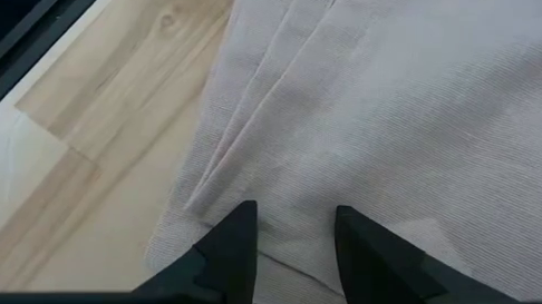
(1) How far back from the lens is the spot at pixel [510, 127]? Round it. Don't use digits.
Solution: Four inches.
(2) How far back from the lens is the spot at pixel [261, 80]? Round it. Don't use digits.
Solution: Five inches.
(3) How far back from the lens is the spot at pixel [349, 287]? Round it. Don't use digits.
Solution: Four inches.
